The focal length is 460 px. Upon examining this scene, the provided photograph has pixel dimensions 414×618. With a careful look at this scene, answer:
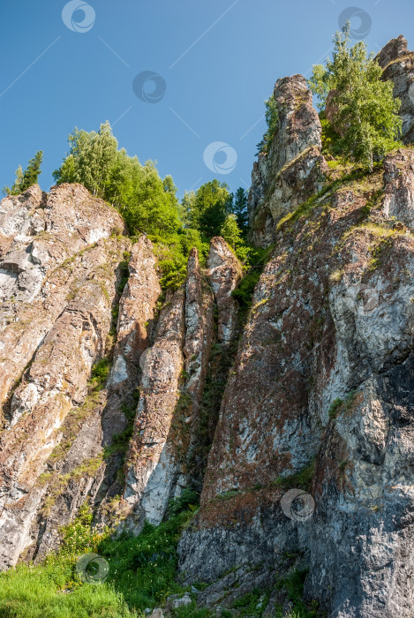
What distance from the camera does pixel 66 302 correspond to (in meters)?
26.3

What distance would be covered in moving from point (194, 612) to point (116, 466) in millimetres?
8129

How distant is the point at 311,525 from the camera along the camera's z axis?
13336 mm

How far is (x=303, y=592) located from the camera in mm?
12258

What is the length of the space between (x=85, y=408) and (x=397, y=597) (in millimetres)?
15984

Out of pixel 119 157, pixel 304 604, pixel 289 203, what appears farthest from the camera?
pixel 119 157

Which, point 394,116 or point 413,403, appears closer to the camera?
point 413,403

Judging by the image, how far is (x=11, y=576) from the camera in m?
16.9

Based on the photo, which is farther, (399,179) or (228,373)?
(228,373)

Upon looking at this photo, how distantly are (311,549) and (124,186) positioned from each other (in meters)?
31.0

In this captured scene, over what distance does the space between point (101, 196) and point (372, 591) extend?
109 ft

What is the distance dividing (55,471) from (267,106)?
134 ft

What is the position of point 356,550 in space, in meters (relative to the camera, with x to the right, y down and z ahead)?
(3.71, 6.00, 11.40)

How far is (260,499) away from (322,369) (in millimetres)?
4942

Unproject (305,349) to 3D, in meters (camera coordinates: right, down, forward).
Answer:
(3.99, 1.62, 18.48)

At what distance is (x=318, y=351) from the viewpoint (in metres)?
17.4

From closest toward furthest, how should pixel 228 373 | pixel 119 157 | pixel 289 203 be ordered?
pixel 228 373 < pixel 289 203 < pixel 119 157

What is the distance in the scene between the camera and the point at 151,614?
13883 mm

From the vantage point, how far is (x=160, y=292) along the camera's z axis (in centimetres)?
2847

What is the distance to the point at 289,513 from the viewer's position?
14656 mm

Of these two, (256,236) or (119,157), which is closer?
(256,236)

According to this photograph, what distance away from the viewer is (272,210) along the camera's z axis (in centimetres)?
3150

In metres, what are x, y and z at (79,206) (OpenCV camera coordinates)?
(-8.82, -7.08, 31.56)
